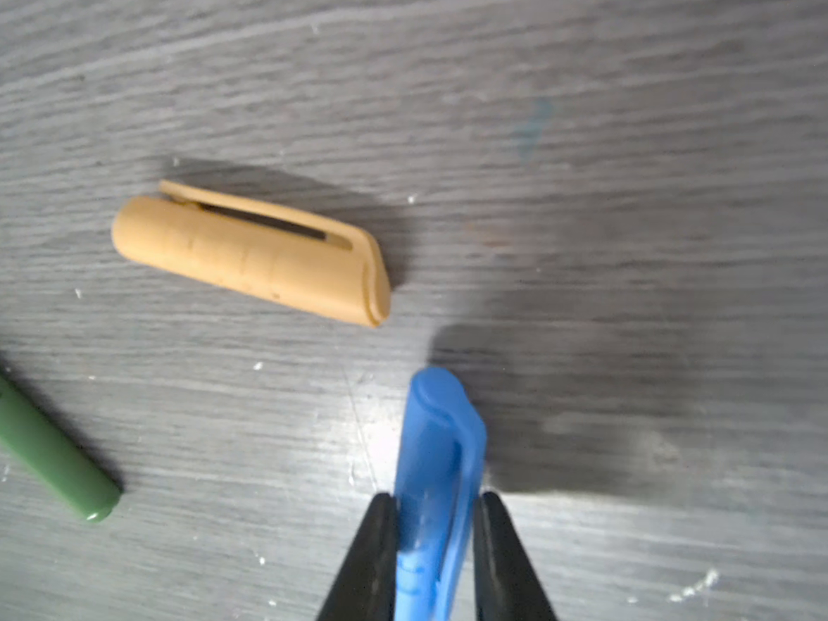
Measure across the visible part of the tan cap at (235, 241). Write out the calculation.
True size ≈ 5.7 cm
Edge pixels: (121, 209), (390, 285)
Size in the image = √((390 - 121)² + (285 - 209)²) = 280 px
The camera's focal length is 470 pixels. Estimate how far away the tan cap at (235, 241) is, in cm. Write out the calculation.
Depth = focal length × true size / size in the image = 470 × 5.7 / 280 = 9.6 cm
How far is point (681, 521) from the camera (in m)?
0.092
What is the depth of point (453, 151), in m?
0.085
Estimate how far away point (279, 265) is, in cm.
8.9
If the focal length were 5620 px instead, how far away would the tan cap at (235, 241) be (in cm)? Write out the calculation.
Depth = focal length × true size / size in the image = 5620 × 5.7 / 280 = 114.4 cm
